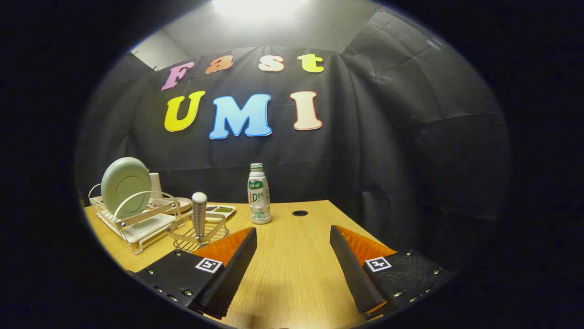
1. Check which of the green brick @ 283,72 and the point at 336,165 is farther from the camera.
No green brick in view.
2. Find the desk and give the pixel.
292,274
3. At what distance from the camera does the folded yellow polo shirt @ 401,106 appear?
Not in the image.
